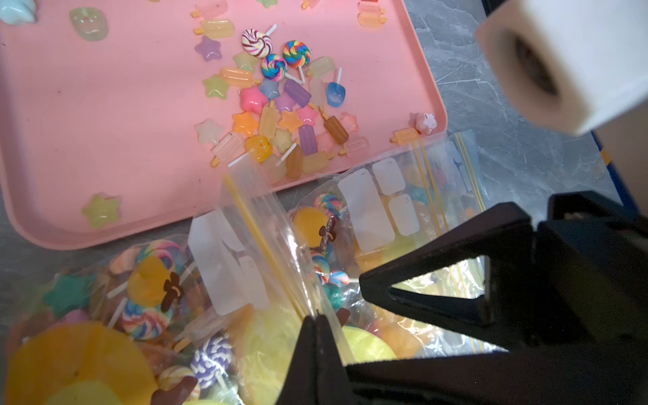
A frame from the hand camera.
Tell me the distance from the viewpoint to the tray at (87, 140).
roughly 16.6 centimeters

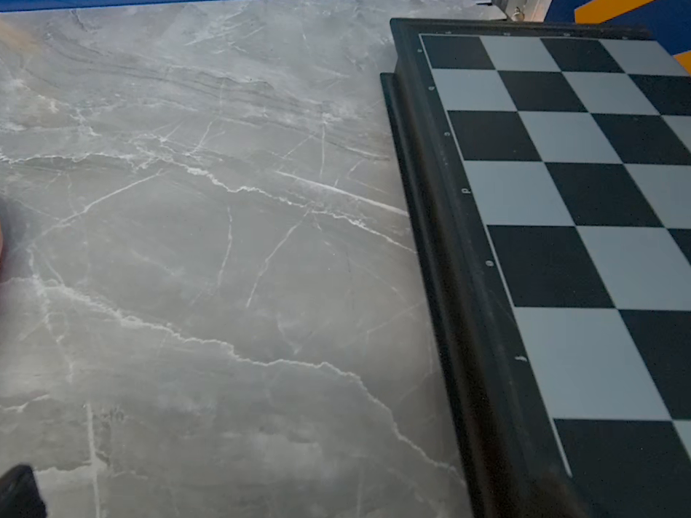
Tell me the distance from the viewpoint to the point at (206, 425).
roughly 17.7 centimeters

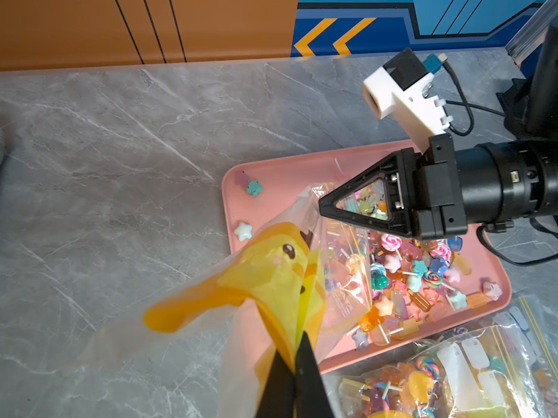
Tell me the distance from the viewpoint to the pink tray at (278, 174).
roughly 38.4 centimeters

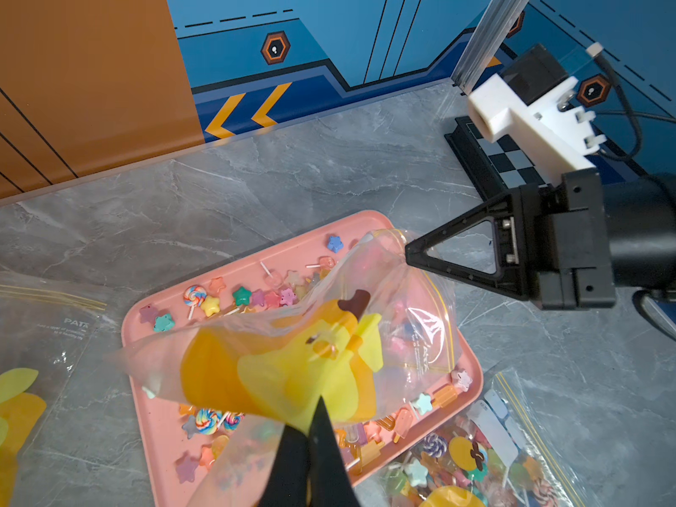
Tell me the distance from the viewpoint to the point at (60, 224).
roughly 34.8 centimeters

